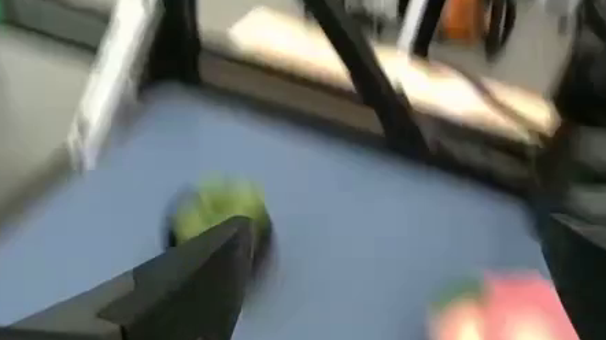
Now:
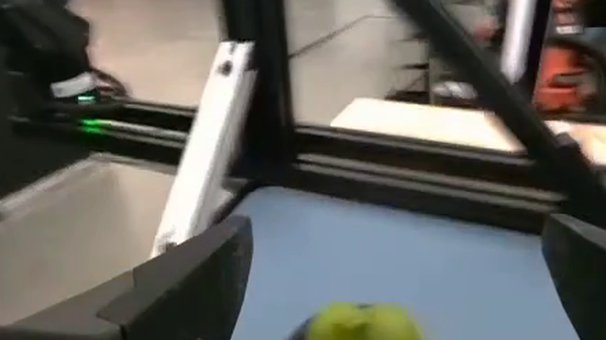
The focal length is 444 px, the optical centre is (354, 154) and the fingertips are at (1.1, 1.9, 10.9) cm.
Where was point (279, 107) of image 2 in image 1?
[184, 19]
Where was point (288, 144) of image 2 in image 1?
[192, 54]
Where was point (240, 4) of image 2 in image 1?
out of view
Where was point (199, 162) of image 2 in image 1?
[110, 74]
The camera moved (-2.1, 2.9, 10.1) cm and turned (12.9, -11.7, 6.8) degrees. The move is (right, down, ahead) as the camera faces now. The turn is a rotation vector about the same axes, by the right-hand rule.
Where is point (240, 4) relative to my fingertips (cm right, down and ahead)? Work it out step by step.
In image 1: out of view, so can't triangulate
Depth ≈ 26.9 cm
Right of the camera = (x − centre x) × depth / focal length = (240 − 354) × 26.9 / 444 = -6.9 cm
Down from the camera = (y − centre y) × depth / focal length = (4 − 154) × 26.9 / 444 = -9.1 cm
From the fingertips = (right, down, depth) − fingertips = (-6.9, -9.1, 26.9) − (1.1, 1.9, 10.9) = (-8.0, -11.0, 16.0) cm
Is that point where the fingertips would close? no
